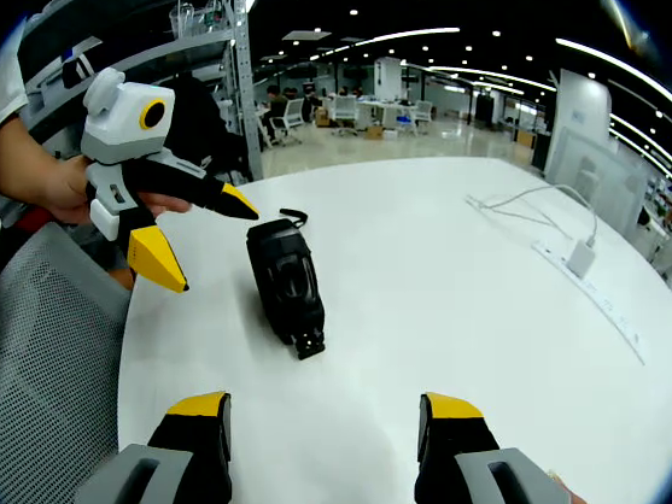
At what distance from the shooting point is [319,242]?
0.315 meters

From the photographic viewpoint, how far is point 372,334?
0.685 feet

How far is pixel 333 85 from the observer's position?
15.615 ft

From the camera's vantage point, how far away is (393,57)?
4.180 m

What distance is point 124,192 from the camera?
0.424ft

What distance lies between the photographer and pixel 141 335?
0.196m

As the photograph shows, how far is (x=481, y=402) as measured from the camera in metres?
0.152

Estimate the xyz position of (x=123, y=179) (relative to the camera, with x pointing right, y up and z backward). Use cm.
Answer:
(-15.6, 5.8, -13.6)

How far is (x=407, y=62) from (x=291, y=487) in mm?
6280

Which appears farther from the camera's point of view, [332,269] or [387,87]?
[387,87]

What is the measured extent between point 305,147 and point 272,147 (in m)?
0.538

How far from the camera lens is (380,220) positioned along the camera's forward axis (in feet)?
1.186

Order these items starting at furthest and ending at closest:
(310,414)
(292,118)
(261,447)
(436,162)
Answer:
1. (292,118)
2. (436,162)
3. (310,414)
4. (261,447)

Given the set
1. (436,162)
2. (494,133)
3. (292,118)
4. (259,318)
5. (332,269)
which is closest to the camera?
(259,318)

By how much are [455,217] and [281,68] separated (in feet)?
19.088

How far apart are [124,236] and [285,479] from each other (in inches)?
7.13

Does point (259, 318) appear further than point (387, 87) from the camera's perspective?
No

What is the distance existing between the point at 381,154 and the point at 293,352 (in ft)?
10.029

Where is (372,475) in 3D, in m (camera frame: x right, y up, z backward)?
(0.025, -0.142, -0.116)

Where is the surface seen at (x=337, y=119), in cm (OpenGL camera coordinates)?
(4.0, 230.1, -402.9)

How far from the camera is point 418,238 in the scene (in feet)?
1.068

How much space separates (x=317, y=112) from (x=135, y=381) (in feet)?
16.798

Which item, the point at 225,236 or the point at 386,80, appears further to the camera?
the point at 386,80
